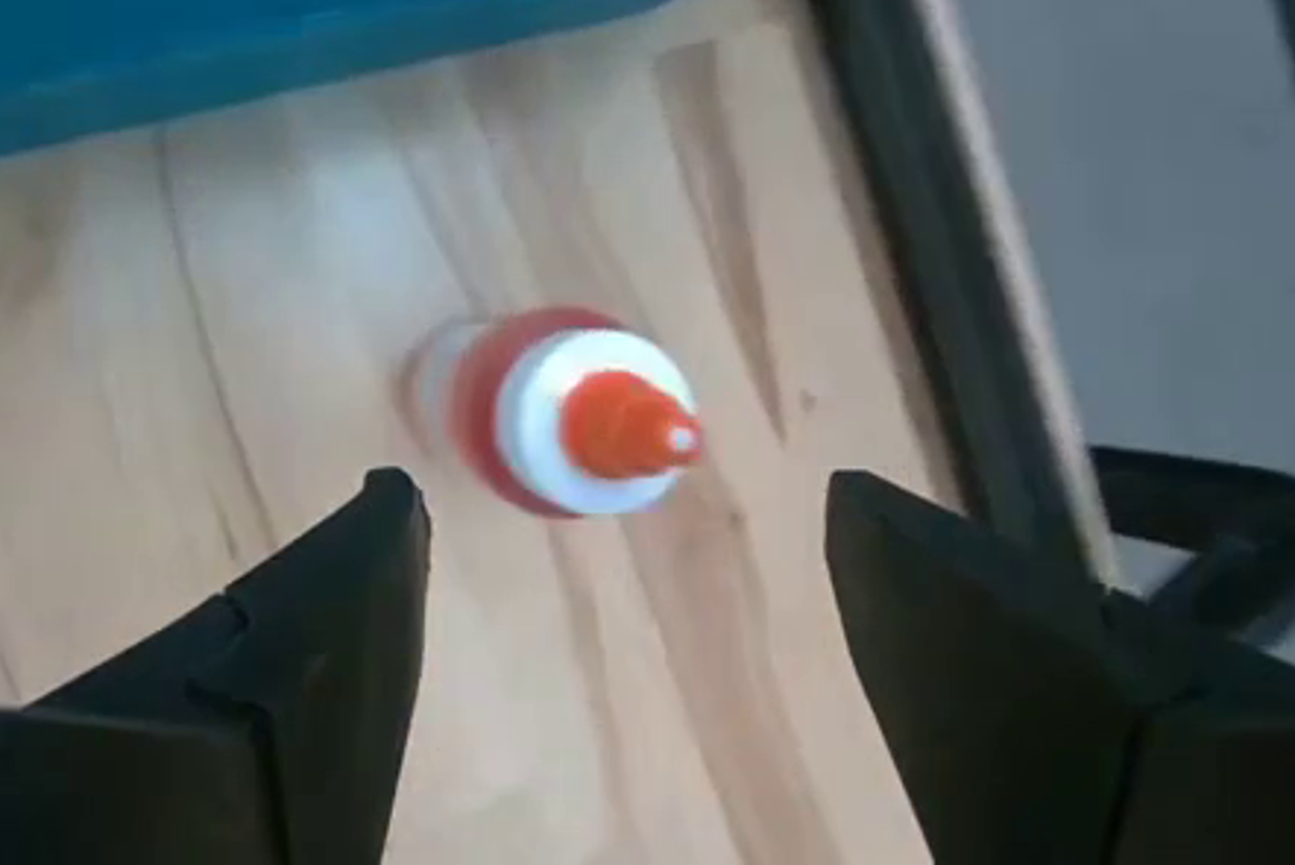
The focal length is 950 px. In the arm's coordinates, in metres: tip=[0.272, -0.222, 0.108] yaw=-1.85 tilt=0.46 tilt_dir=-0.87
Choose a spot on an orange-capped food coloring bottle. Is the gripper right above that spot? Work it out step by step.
Orange-capped food coloring bottle: at (552, 394)
Spot straight below the gripper: (566, 476)
Gap right in the picture ≈ -0.002 m
Gap up in the picture ≈ 0.011 m
Picture right, in the arm's axes = (cos(yaw), sin(yaw)) = (cos(-1.85), sin(-1.85)) = (-0.276, -0.961)
Picture up, in the arm's axes = (-sin(yaw), cos(yaw)) = (0.961, -0.276)
Move = gap right · picture right + gap up · picture up = -0.002 · (-0.276, -0.961) + 0.011 · (0.961, -0.276) = (0.011, -0.001) m
Goal = tip + move = (0.272, -0.222) + (0.011, -0.001) = (0.283, -0.223) m
Distance to move = √(0.011² + (-0.001)²) = 0.011 m
Lined up (within 0.02 m)? 0.011 < 0.02, so yes
